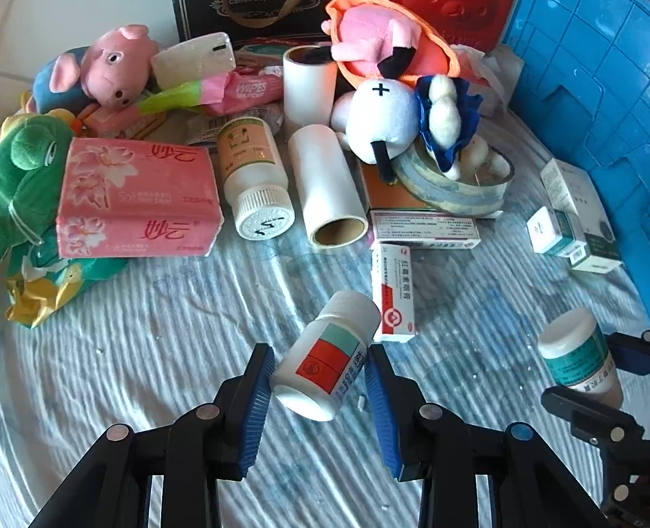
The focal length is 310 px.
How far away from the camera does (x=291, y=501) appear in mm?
167

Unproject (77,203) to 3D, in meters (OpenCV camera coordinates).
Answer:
(-0.149, -0.038, 0.141)

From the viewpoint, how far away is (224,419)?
0.252 ft

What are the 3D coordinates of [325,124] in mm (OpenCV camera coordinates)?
(1, -134, 276)

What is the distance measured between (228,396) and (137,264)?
199 mm

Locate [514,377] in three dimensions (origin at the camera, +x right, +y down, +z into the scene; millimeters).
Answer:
(163, 96, 217)

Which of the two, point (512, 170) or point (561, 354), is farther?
point (512, 170)

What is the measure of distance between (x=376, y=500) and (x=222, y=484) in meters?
0.109

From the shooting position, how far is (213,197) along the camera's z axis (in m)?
0.209

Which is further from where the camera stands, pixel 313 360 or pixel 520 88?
pixel 520 88

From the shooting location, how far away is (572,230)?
0.818ft

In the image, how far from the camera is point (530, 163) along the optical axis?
335 millimetres

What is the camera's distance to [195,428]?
69 millimetres

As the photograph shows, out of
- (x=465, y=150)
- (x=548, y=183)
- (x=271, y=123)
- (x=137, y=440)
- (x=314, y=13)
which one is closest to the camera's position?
(x=137, y=440)

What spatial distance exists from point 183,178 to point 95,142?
80 mm

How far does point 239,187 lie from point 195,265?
0.073 m

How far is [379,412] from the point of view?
9.0cm

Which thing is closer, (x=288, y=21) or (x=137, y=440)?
(x=137, y=440)

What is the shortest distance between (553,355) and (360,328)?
94mm

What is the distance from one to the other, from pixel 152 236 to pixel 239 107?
13.6cm

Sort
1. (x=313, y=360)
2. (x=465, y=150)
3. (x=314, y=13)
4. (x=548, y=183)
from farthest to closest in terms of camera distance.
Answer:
(x=314, y=13) → (x=548, y=183) → (x=465, y=150) → (x=313, y=360)

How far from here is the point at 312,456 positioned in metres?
0.183

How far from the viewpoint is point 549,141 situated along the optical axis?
1.132 ft
